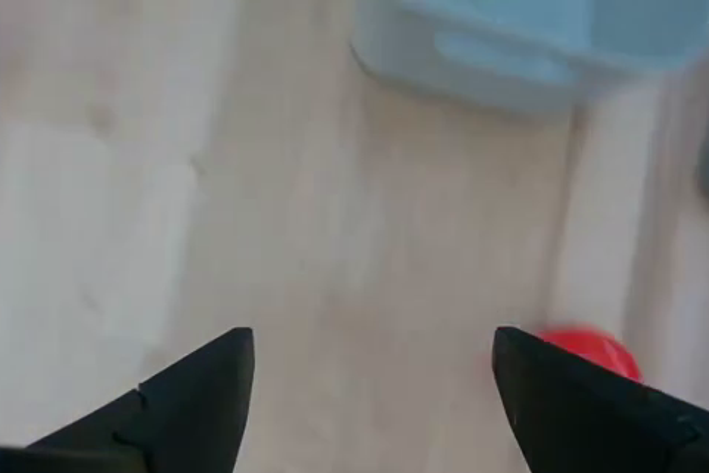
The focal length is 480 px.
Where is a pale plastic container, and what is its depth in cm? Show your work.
Pixel: (526, 56)
Endpoints: (357, 56), (697, 56)
Span in pixels = 697 - 357 = 340 px
Actual span ~ 14.1 cm
Distance = focal length * actual span / span in pixels = 480 * 14.1 / 340 = 19.9 cm
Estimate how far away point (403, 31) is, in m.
0.19
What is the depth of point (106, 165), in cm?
23.4
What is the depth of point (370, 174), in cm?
24.6
